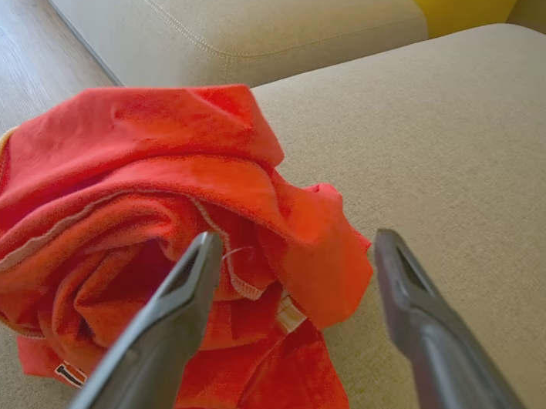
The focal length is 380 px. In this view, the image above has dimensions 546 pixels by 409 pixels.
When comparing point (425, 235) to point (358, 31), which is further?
point (358, 31)

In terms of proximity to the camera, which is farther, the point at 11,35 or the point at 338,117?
the point at 11,35

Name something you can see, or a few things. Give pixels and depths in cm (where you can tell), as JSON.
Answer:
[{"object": "clothing", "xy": [131, 165]}, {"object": "seat", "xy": [533, 157], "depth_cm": 40.4}]

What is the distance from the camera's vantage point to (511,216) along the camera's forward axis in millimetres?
343

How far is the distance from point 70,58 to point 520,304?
3.989 ft

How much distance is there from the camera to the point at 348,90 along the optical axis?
1.493 feet

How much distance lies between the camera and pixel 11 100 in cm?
94.4

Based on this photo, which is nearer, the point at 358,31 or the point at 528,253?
the point at 528,253

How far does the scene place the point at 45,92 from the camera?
3.208 ft

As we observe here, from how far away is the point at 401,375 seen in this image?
0.246 meters

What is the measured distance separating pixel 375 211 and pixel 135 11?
2.044 feet

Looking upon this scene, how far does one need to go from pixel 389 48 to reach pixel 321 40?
0.516ft

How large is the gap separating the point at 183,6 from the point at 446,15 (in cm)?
52.3

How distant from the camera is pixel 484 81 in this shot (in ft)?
1.682

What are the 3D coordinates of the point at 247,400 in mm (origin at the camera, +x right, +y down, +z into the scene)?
(-12, 97, 196)

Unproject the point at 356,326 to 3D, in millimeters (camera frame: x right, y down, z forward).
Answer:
(58, 83, 264)

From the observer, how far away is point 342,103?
43.5 cm

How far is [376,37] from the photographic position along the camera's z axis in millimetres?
663
